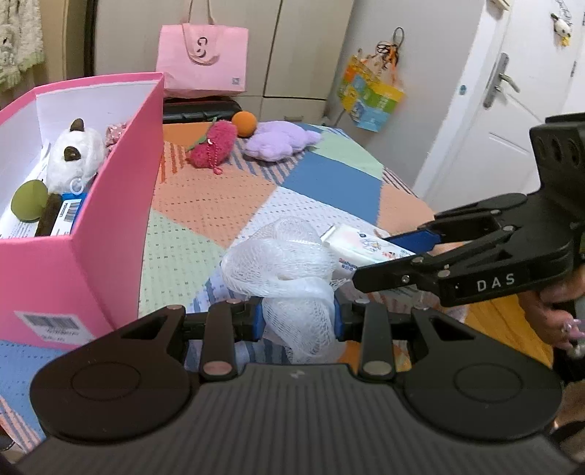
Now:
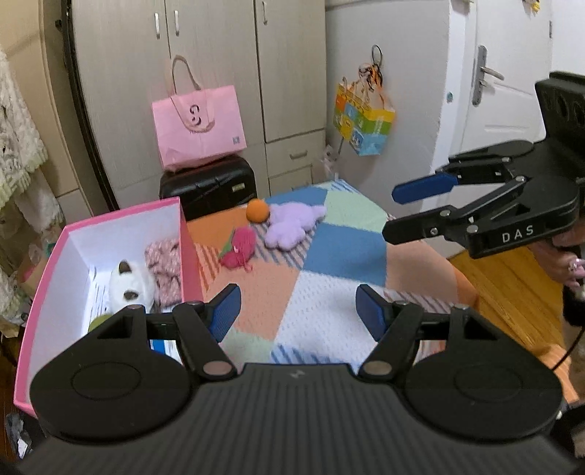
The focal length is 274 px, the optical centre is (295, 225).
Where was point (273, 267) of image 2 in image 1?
[247, 176]
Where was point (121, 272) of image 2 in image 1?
[71, 131]
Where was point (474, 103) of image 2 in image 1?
[485, 105]
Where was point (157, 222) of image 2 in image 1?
[131, 97]
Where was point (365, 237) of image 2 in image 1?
[357, 175]
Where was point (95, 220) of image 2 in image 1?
[65, 84]
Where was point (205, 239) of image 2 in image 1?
[177, 140]
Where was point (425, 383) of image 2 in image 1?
on the gripper
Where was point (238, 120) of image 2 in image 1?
[243, 63]
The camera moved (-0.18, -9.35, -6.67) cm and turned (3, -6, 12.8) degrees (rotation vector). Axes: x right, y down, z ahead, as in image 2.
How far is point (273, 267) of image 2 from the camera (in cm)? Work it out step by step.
Same point in image 1: (247, 176)
Lens distortion: small
Without the rotation = (247, 176) rotated by (-3, 6, -12.8) degrees = (268, 200)
Shift in y = 200 - 267 = -67 px
Pixels from centre = 200 - 225 = -25 px
Depth = (focal length · move down - pixels from centre · move ahead) / shift = (274 · (-9.35) - (-25) · (-6.67)) / (-67) = (-2561.9 - 166.75) / (-67) = -2728.65 / (-67) = 40.7 cm
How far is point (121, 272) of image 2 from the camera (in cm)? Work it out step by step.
Same point in image 1: (71, 131)
Lens distortion: too large to triangulate
Estimated depth ≈ 28.6 cm
